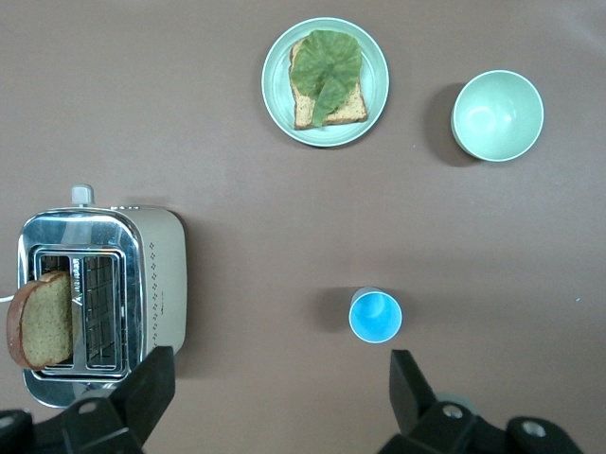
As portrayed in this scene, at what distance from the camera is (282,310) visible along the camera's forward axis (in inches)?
24.57

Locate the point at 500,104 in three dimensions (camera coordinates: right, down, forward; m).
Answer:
(0.311, -0.203, 0.583)

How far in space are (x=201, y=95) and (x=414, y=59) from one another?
0.353 m

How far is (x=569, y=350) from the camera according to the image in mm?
625

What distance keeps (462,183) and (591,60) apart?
28.5cm

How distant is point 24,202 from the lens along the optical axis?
61.2cm

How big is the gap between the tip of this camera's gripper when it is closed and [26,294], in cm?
38.6

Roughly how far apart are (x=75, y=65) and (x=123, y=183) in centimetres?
20.7

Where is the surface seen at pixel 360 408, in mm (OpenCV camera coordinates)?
(94, 308, 635)

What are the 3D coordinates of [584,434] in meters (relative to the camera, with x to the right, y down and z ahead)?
(0.484, 0.354, 0.635)

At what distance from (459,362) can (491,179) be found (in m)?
0.317

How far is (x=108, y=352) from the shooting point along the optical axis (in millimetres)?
465

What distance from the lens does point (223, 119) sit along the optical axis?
0.603 metres

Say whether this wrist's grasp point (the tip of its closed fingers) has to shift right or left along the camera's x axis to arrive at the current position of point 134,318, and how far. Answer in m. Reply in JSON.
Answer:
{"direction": "left", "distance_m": 0.199}

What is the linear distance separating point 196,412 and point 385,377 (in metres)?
0.335

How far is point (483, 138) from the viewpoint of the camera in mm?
591

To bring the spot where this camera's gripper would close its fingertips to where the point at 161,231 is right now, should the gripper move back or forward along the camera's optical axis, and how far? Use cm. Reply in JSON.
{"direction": "forward", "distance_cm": 34.8}

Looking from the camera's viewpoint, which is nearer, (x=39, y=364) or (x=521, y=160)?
(x=39, y=364)

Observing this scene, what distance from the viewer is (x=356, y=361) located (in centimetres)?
63.0

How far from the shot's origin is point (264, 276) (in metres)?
0.620

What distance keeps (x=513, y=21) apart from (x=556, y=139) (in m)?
0.205

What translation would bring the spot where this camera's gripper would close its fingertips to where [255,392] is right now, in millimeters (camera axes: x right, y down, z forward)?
(-78, 219, 470)

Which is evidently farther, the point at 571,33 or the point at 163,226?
the point at 571,33

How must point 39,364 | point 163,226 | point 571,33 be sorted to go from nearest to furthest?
point 39,364 → point 163,226 → point 571,33

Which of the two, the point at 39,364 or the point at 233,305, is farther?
the point at 233,305

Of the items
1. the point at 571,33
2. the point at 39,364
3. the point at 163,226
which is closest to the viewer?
the point at 39,364

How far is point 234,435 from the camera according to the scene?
63.9 centimetres
